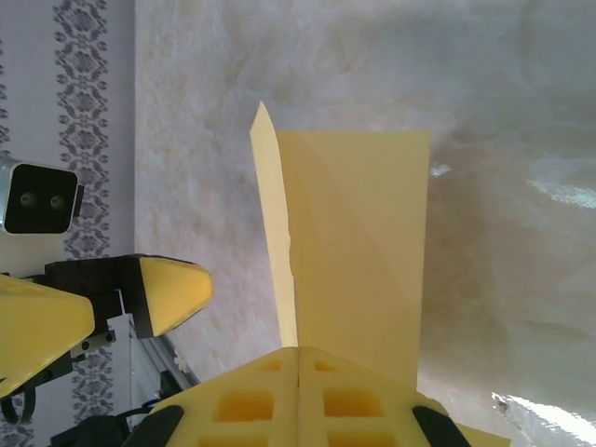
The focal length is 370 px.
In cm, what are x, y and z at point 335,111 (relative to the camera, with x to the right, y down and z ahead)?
(2.4, -7.4, 23.2)

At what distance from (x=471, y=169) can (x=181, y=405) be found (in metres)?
0.15

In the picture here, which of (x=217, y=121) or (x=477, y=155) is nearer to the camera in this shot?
(x=477, y=155)

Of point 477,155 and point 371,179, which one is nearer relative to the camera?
point 371,179

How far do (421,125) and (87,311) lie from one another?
0.593 feet

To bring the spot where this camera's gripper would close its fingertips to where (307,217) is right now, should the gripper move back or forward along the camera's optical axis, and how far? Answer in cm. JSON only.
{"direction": "forward", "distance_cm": 2.7}

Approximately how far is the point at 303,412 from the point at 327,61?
0.22 metres

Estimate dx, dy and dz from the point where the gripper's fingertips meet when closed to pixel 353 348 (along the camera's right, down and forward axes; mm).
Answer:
(18, 5, 29)

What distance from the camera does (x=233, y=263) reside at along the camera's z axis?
13.87 inches

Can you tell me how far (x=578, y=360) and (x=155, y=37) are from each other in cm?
54.3

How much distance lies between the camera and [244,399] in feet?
0.23

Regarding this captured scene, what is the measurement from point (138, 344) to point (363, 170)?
2.139 ft

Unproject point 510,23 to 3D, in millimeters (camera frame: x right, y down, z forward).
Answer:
(88, -84, 150)

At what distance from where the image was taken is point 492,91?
6.20 inches

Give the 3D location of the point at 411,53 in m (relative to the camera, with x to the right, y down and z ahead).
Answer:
(0.058, -0.090, 0.187)

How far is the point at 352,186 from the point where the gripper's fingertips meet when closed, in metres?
0.06

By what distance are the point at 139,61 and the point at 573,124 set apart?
573 mm

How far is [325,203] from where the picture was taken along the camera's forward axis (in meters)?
0.12

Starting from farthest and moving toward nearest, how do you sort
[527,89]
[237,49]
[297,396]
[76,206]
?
[237,49]
[76,206]
[527,89]
[297,396]

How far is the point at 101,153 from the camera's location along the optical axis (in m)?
0.60

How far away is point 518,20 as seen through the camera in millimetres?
148

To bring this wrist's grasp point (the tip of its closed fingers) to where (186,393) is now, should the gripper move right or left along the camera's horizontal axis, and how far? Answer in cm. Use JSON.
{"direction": "left", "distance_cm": 2.2}

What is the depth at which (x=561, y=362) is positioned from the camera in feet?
0.47

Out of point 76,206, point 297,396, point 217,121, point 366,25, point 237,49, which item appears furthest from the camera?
point 217,121

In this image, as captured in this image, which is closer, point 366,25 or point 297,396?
point 297,396

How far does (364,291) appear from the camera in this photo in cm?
12.3

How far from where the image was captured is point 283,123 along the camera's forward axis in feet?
0.90
